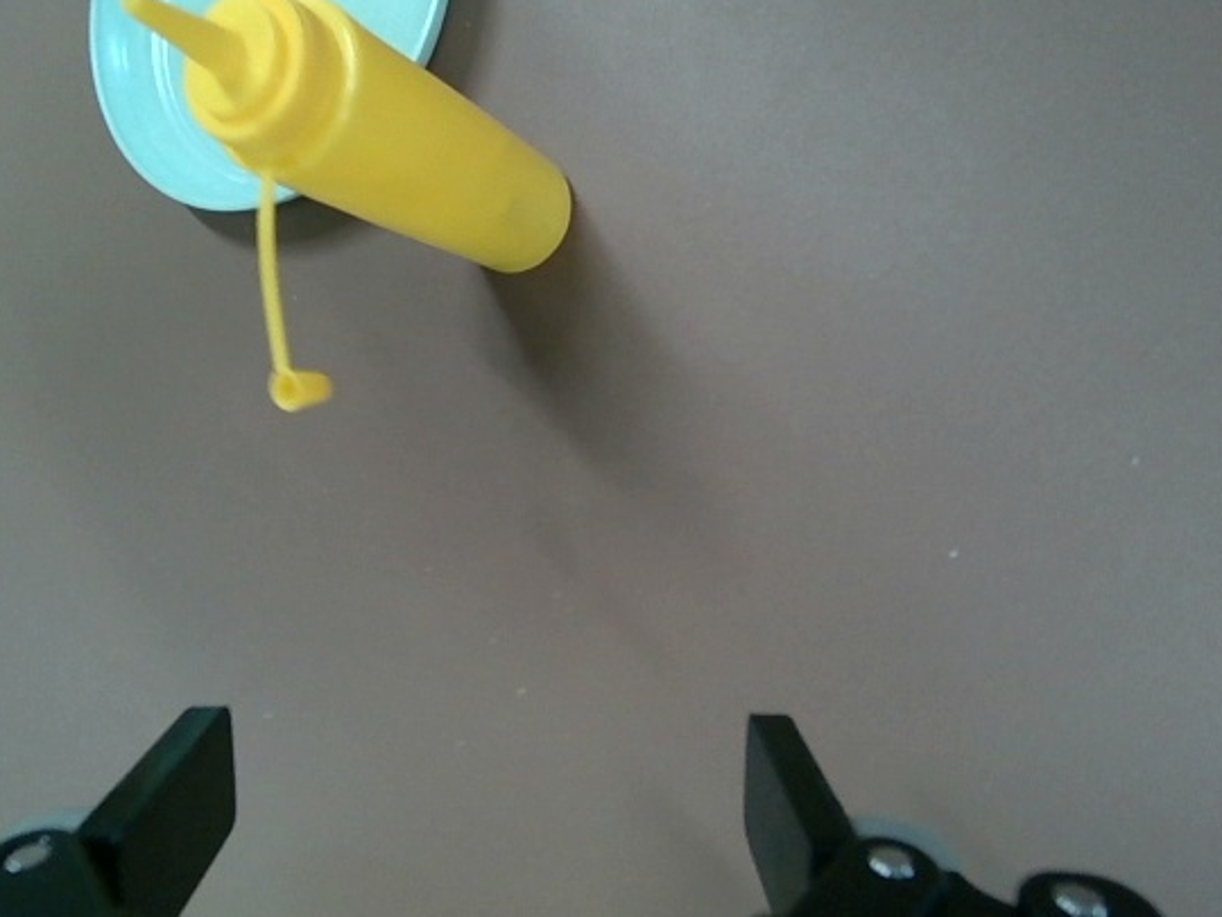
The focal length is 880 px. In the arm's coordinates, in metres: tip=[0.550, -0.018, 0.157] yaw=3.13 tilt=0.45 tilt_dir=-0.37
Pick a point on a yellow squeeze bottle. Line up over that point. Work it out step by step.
Yellow squeeze bottle: at (315, 105)
Going straight down, the gripper lands at: (704, 596)
Error right in the image ≈ -0.057 m
Error up in the image ≈ 0.135 m
Image right, in the arm's axes = (cos(yaw), sin(yaw)) = (cos(3.13), sin(3.13)) = (-1.000, 0.012)
Image up, in the arm's axes = (-sin(yaw), cos(yaw)) = (-0.012, -1.000)
Move = error right × image right + error up × image up = -0.057 × (-1.000, 0.012) + 0.135 × (-0.012, -1.000) = (0.055, -0.136) m
New position = tip + move = (0.550, -0.018) + (0.055, -0.136) = (0.605, -0.154) m
Distance to move = √(0.055² + (-0.136)²) = 0.147 m
Lined up already (within 0.02 m)? 0.147 ≥ 0.02, so no
